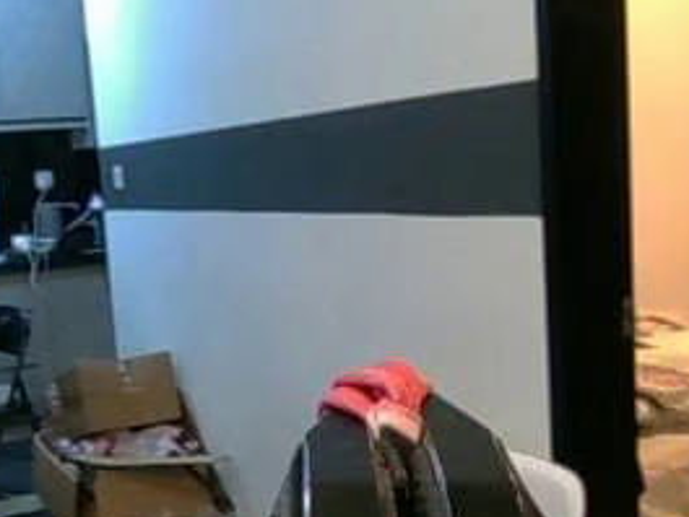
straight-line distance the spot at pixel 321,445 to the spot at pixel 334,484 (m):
0.006
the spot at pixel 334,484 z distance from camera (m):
0.085
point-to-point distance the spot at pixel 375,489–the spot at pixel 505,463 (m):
0.018
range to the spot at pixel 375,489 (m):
0.085
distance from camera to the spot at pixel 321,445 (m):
0.091
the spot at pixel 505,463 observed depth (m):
0.098
